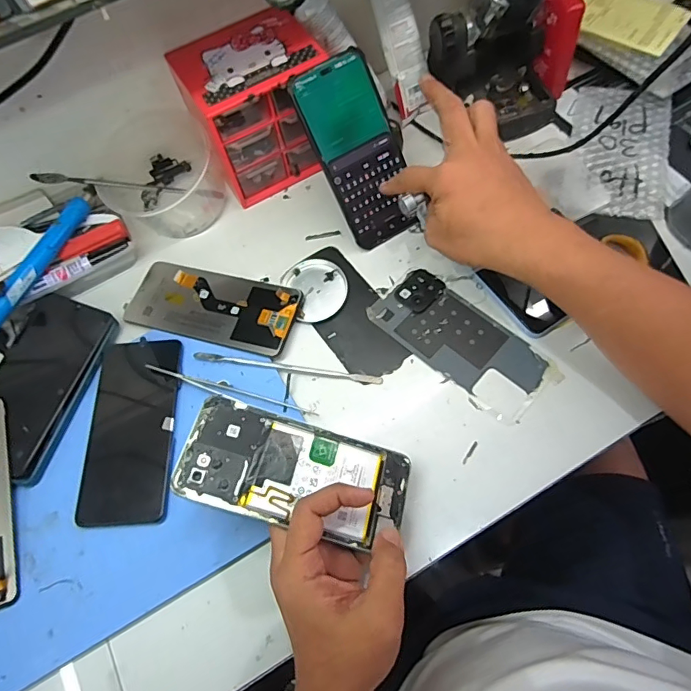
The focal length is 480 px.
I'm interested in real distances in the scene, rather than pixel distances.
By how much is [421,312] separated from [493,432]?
0.412 feet

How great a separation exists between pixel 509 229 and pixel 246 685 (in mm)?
375

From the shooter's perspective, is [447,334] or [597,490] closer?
[447,334]

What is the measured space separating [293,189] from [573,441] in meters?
0.370

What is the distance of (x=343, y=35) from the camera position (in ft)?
1.549

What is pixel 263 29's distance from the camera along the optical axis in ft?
1.461

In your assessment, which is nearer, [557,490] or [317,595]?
[317,595]

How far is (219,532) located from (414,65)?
49.3cm

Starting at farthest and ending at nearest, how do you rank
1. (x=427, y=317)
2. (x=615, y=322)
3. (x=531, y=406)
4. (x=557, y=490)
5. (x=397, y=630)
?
1. (x=557, y=490)
2. (x=427, y=317)
3. (x=531, y=406)
4. (x=615, y=322)
5. (x=397, y=630)

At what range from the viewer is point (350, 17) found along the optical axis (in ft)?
1.622

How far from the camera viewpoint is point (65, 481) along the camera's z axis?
15.26 inches

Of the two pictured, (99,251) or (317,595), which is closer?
(317,595)

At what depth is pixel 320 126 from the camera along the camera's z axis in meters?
0.426

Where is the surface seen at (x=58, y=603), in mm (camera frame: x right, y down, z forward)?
(-212, 191, 352)

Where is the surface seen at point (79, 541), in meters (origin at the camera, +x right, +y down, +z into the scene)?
(-0.205, 0.151, 0.366)

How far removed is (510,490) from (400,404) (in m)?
0.110

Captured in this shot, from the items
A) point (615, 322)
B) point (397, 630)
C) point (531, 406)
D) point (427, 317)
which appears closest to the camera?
point (397, 630)

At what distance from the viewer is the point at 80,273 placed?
17.91 inches

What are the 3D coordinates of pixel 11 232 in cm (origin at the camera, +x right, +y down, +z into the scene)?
(-33.5, -11.3, 47.8)

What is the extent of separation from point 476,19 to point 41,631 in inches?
25.26

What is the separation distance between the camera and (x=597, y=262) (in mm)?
329

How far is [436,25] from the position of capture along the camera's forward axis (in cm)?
47.3

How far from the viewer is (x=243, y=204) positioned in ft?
1.665
